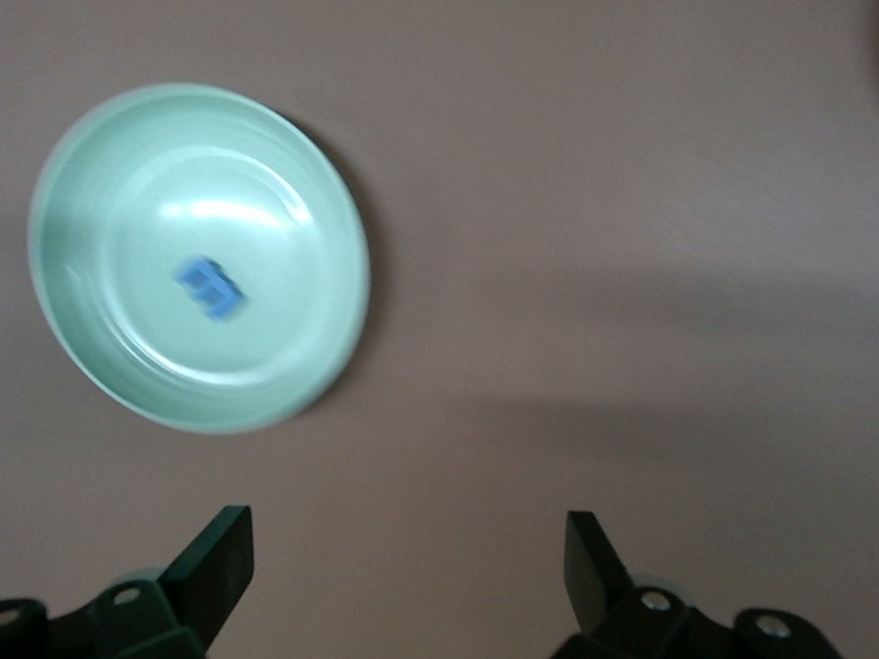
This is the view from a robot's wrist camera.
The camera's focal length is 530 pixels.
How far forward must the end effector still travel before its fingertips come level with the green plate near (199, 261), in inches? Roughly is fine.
7
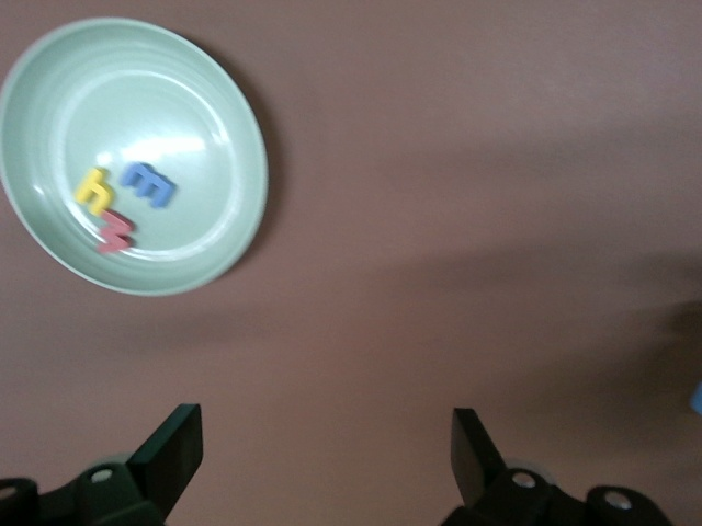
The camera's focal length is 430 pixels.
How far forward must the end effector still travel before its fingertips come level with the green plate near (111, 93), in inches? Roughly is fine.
7
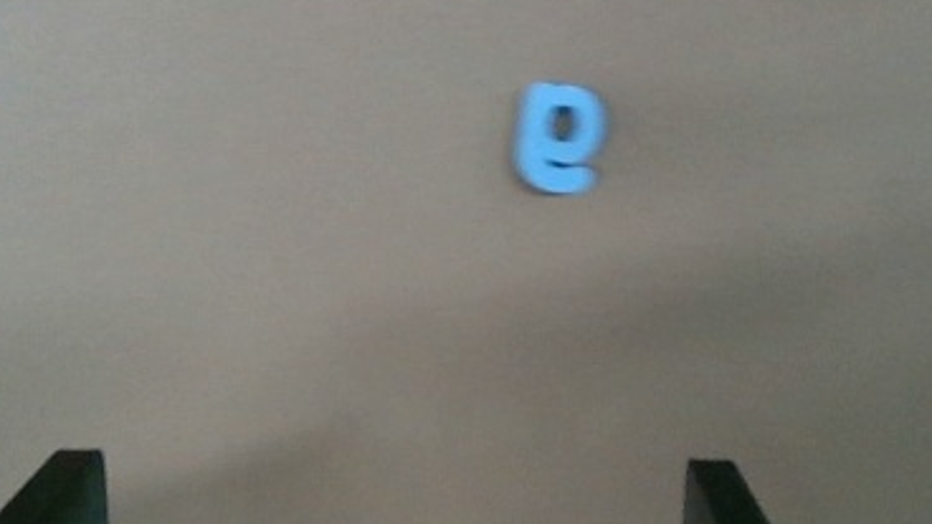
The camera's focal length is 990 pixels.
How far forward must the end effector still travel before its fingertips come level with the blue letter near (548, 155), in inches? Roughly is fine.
5
